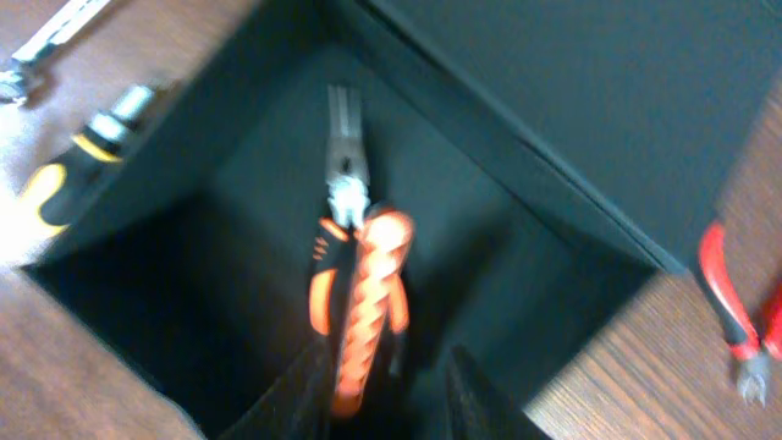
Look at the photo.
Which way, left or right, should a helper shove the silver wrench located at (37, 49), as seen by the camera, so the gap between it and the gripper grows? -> left
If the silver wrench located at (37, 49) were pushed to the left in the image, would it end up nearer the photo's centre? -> no
